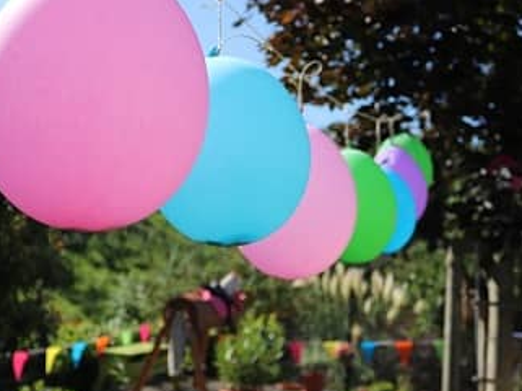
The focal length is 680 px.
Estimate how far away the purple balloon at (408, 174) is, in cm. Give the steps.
Endpoints: (381, 146), (426, 207)
Real size ≈ 36.0 cm
Size in pixels = √((426 − 381)² + (207 − 146)²) = 76 px
Depth = focal length × real size / size in pixels = 680 × 36.0 / 76 = 322.1 cm
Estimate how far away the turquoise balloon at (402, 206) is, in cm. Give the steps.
Endpoints: (390, 169), (393, 253)
Real size ≈ 38.3 cm
Size in pixels = √((393 − 390)² + (253 − 169)²) = 84 px
Depth = focal length × real size / size in pixels = 680 × 38.3 / 84 = 310.0 cm
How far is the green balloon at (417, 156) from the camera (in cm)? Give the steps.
Endpoints: (383, 142), (433, 183)
Real size ≈ 34.1 cm
Size in pixels = √((433 − 383)² + (183 − 142)²) = 65 px
Depth = focal length × real size / size in pixels = 680 × 34.1 / 65 = 356.7 cm
